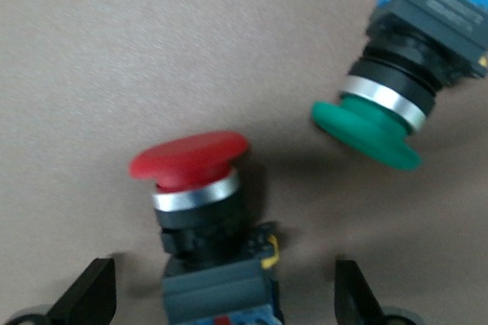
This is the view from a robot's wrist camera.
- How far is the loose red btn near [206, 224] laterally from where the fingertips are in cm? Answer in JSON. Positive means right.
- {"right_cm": -0.4}
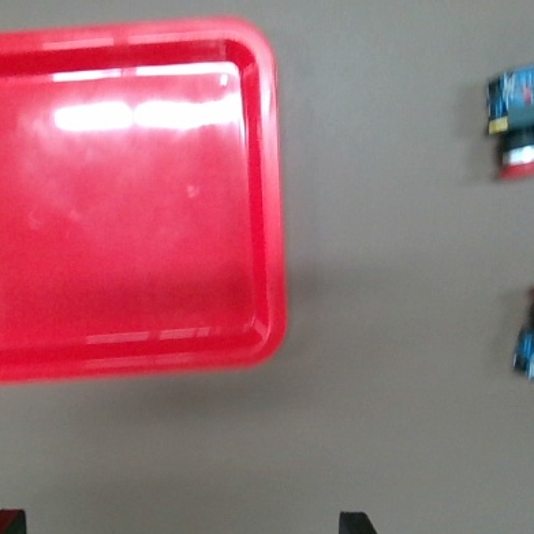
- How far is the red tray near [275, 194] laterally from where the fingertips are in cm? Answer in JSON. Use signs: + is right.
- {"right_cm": 5.5}
